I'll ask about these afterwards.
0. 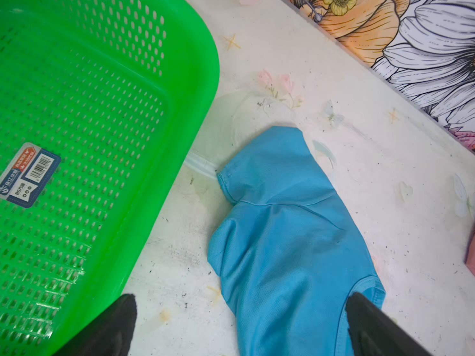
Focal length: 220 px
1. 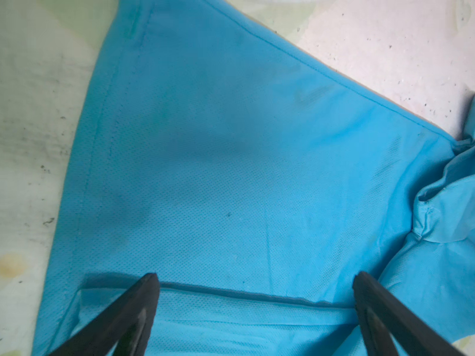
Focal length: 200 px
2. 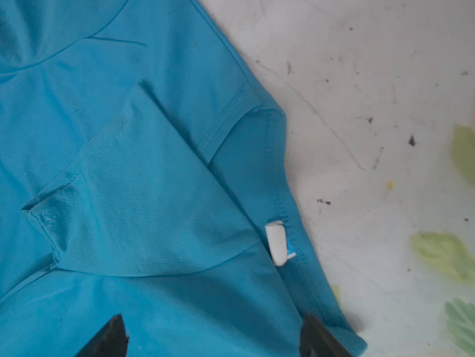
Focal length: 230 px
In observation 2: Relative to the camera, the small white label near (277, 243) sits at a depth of 6.2 in.
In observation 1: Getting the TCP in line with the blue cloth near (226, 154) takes 0.8 in left and 1.5 in up.
